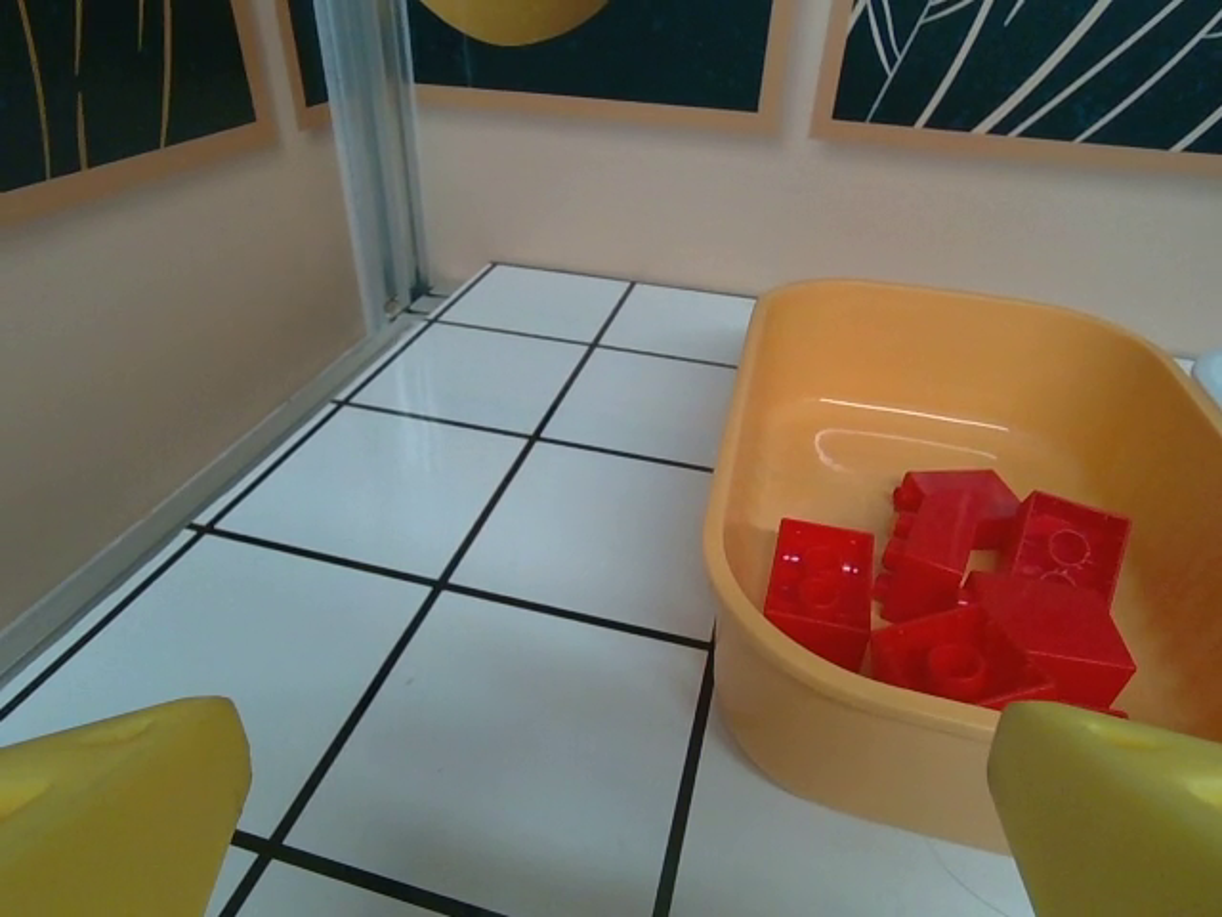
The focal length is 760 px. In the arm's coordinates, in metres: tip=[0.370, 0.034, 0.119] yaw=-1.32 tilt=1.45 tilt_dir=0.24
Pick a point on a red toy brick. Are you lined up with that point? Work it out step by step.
Red toy brick: at (816, 602)
Where the gripper would land if lowered vertically: below the picture
Gap right in the picture: about 0.067 m
Gap up in the picture: about 0.114 m
Picture right, in the arm's axes = (cos(yaw), sin(yaw)) = (cos(-1.32), sin(-1.32)) = (0.248, -0.969)
Picture up, in the arm's axes = (-sin(yaw), cos(yaw)) = (0.969, 0.248)
Move = gap right * picture right + gap up * picture up = 0.067 * (0.248, -0.969) + 0.114 * (0.969, 0.248) = (0.127, -0.037) m
New position = tip + move = (0.370, 0.034) + (0.127, -0.037) = (0.497, -0.003) m
Length of the move = sqrt(0.127^2 + (-0.037)^2) = 0.132 m
Lined up (within 0.02 m)? 0.132 >= 0.02, so no
